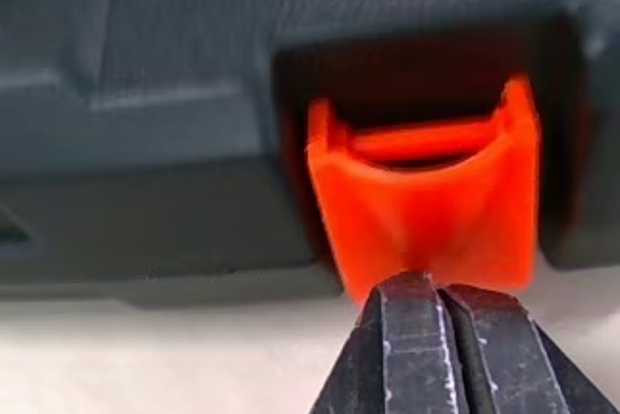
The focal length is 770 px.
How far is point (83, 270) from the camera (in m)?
0.12
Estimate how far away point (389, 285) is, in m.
0.09
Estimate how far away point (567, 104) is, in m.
0.09
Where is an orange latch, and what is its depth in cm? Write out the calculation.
Position in the image: (424, 193)
Edge pixels: (318, 207), (538, 180)
Size in the image = √((538 − 318)² + (207 − 180)²) = 222 px
True size ≈ 2.6 cm
Distance from the camera = focal length × true size ÷ size in the image = 770 × 2.6 ÷ 222 = 9.0 cm
